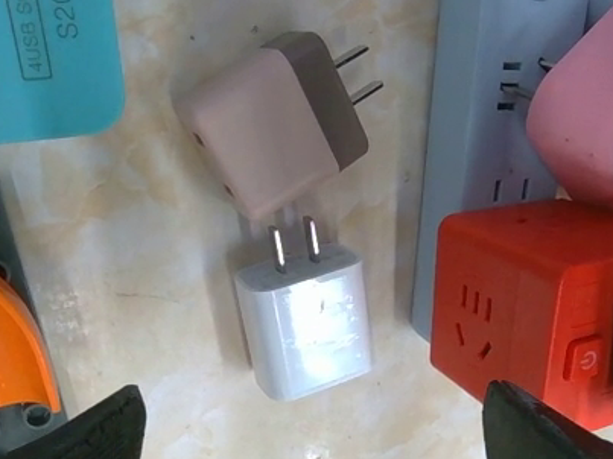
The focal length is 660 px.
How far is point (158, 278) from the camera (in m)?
0.219
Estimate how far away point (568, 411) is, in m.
0.199
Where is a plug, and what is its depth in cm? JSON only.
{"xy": [300, 294], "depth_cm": 21.3}
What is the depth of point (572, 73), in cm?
19.6
